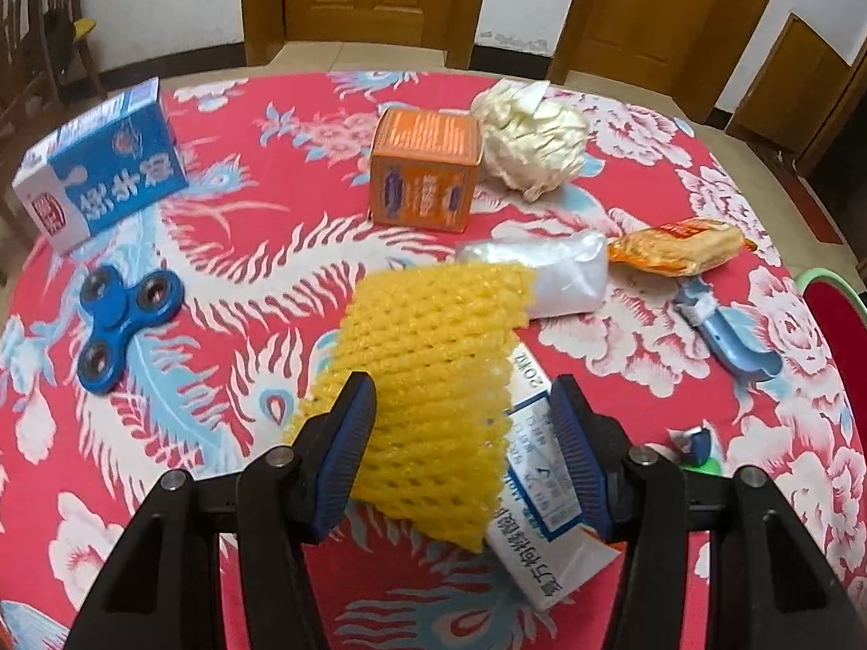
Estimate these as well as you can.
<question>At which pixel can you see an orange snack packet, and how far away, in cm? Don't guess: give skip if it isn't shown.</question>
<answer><675, 246>, 17.5 centimeters</answer>
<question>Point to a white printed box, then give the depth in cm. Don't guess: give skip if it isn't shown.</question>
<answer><549, 515>, 10.8 centimeters</answer>
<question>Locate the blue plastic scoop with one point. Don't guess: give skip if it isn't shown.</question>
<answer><726, 334></answer>
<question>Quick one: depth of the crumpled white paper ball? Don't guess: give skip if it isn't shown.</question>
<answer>18.8 centimeters</answer>
